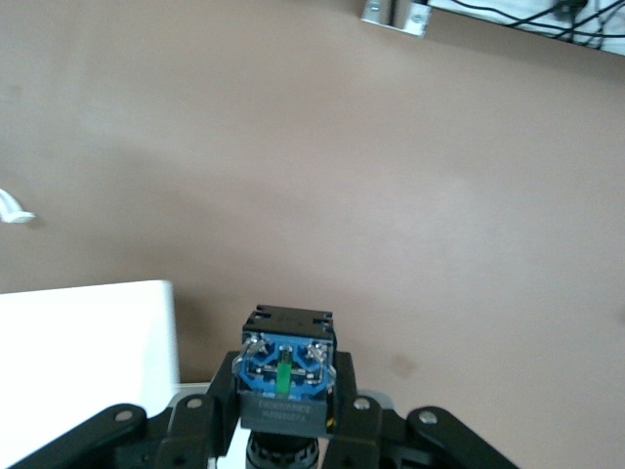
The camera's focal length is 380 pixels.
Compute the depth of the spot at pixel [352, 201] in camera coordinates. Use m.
0.502 meters
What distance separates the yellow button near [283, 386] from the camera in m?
0.142 meters
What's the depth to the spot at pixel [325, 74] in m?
0.513 meters
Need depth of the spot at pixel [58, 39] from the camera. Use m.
0.568 meters
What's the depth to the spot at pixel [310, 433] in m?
0.140 meters
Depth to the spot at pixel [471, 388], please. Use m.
0.472 meters
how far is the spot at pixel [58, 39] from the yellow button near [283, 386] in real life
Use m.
0.671 meters
